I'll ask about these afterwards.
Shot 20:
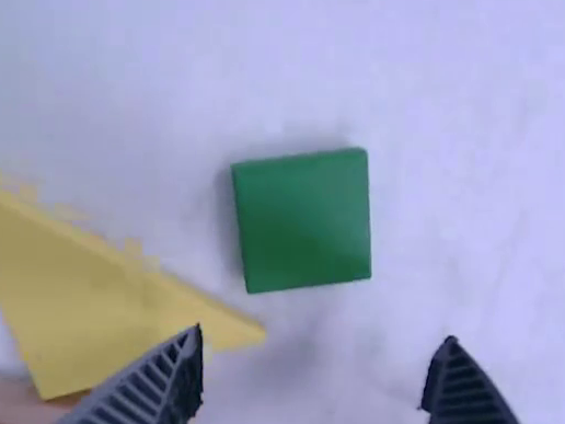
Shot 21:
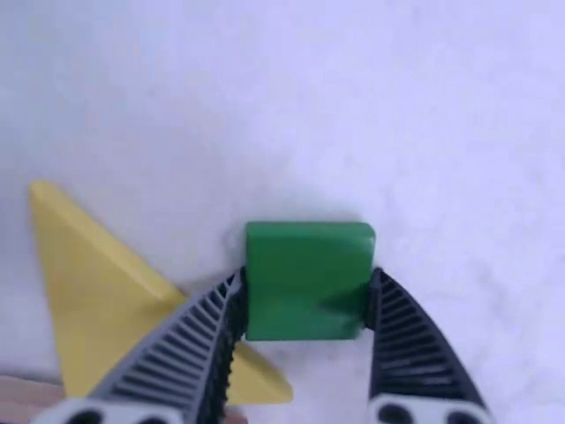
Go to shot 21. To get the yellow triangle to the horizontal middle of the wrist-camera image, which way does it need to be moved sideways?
right
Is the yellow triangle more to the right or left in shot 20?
left
